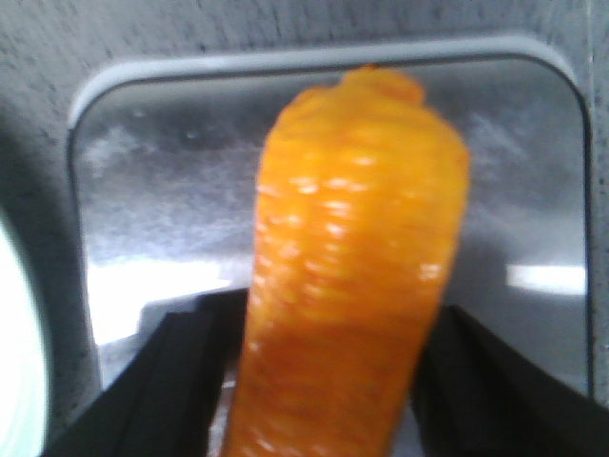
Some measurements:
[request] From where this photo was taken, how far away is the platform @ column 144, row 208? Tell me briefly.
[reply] Roughly 12.5 cm from the viewpoint.
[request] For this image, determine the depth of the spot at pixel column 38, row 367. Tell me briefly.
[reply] 14.2 cm, roughly.
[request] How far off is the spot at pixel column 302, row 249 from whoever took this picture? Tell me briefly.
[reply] The depth is 9.2 cm.
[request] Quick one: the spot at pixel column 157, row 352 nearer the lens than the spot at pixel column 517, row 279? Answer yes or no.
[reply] Yes
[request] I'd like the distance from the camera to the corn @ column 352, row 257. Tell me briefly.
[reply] 9.0 cm or so.
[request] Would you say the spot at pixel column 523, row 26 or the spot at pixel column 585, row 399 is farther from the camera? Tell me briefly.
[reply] That's the spot at pixel column 523, row 26.
